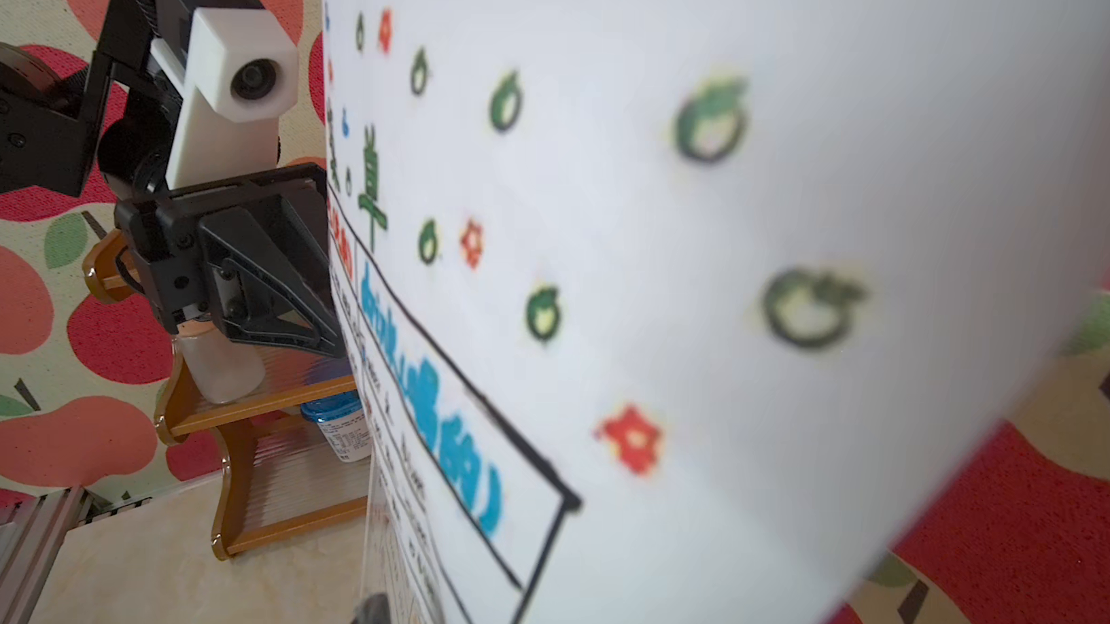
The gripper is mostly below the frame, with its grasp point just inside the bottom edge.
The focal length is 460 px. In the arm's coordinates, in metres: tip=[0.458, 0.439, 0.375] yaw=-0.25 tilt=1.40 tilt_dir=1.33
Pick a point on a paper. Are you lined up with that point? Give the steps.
Paper: pixel (658, 166)
Spot straight below the gripper: (499, 620)
Gap right in the image ~ 0.019 m
Gap up in the image ~ -0.003 m
Image right, in the arm's axes = (cos(yaw), sin(yaw)) = (cos(-0.25), sin(-0.25)) = (0.969, -0.247)
Image up, in the arm's axes = (-sin(yaw), cos(yaw)) = (0.247, 0.969)
Move = gap right * image right + gap up * image up = 0.019 * (0.969, -0.247) + (-0.003) * (0.247, 0.969) = (0.018, -0.008) m
New position = tip + move = (0.458, 0.439) + (0.018, -0.008) = (0.476, 0.431) m
Length of the move = sqrt(0.018**2 + (-0.008)**2) = 0.01970 m
Lined up (within 0.02 m)? 0.01970 < 0.02, so yes
